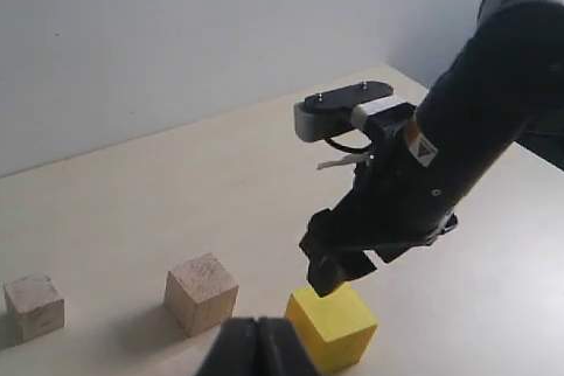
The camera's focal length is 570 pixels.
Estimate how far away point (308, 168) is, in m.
0.796
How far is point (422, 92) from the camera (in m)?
1.030
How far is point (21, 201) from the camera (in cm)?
65.2
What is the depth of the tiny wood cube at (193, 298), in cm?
56.2
